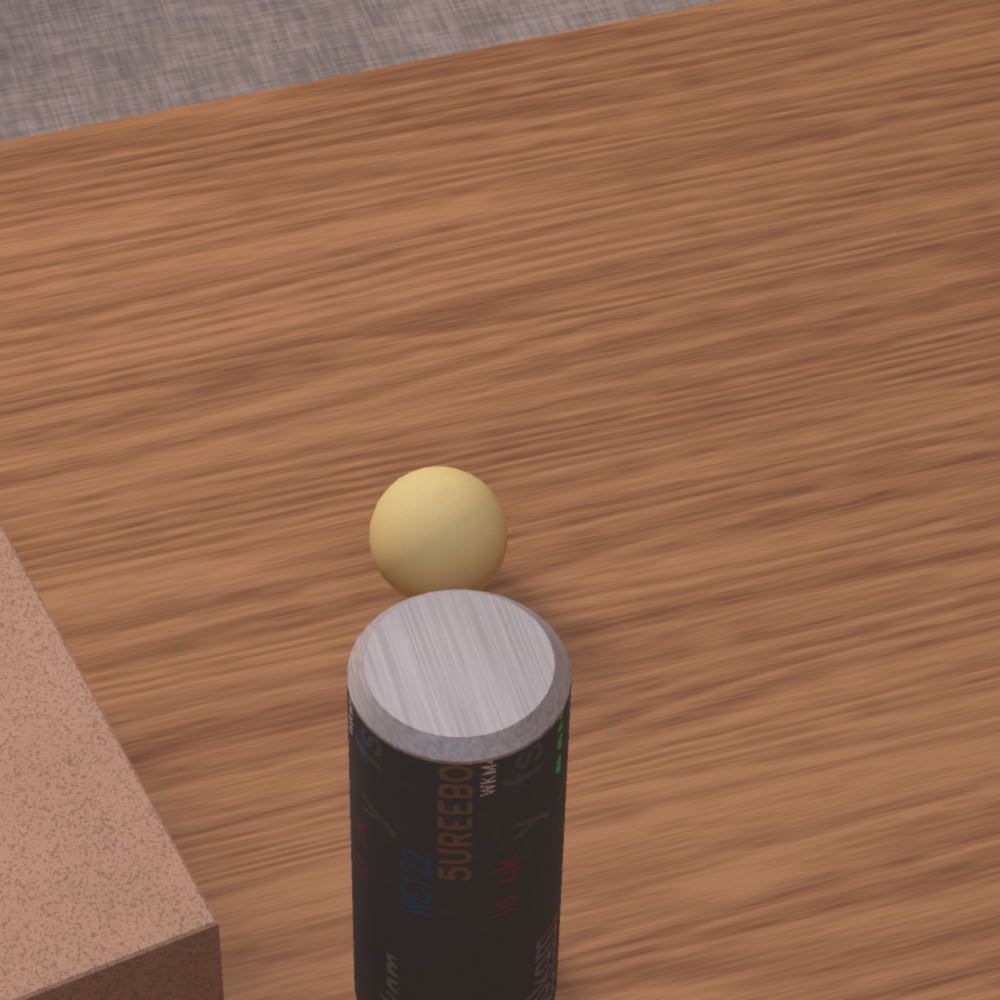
Prompt: Estimate the distance between the camera and point (463, 378). Tell me briefly.
Response: The depth is 1079 millimeters.

Prompt: If I'm looking through this camera, how far away is the can at (457, 799)? Tell me briefly.
Response: It's 822 millimeters away.

Prompt: Work out how far point (337, 782) is from the camera's viewpoint. Tell me briefly.
Response: The depth is 971 millimeters.

